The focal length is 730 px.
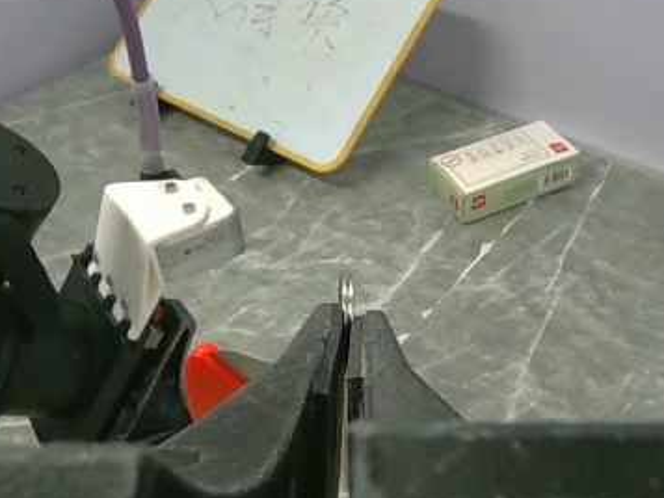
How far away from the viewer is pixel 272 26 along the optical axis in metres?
0.677

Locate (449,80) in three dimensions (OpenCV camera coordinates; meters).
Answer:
(0.122, -0.174, 0.749)

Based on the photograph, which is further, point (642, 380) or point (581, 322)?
point (581, 322)

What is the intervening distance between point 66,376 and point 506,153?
1.296 feet

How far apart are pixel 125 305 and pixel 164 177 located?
0.202 feet

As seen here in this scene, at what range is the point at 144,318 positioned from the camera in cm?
33.3

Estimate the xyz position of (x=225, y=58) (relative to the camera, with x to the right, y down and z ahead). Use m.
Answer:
(-0.099, -0.178, 0.688)

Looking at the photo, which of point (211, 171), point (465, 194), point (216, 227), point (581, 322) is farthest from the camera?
point (211, 171)

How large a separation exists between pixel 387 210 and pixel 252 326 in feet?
0.515

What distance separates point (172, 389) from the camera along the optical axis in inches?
13.97

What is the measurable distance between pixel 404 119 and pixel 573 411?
0.348 meters

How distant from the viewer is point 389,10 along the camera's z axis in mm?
629

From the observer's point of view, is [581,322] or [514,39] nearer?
[581,322]

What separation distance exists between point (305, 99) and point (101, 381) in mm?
362

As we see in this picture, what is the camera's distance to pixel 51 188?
29.2 cm

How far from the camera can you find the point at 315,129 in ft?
2.043

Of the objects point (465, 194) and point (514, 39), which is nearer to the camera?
point (465, 194)

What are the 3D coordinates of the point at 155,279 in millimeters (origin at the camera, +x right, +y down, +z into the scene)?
(-76, 13, 321)

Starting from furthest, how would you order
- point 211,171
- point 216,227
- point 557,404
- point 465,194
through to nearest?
point 211,171
point 465,194
point 557,404
point 216,227

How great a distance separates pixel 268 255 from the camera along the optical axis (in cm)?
57.4

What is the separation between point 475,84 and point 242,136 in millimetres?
244

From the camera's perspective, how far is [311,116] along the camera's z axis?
628mm

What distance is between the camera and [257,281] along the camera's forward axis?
55.4cm
